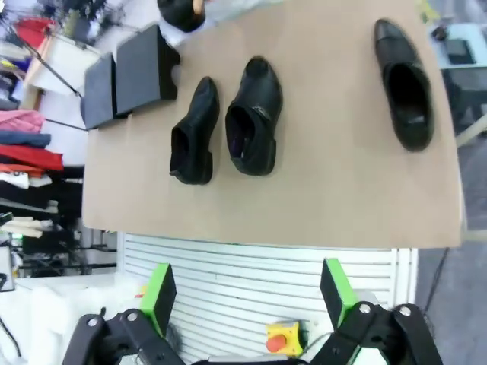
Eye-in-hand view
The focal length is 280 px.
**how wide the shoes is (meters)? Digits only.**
0.105

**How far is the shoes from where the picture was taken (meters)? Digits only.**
0.514

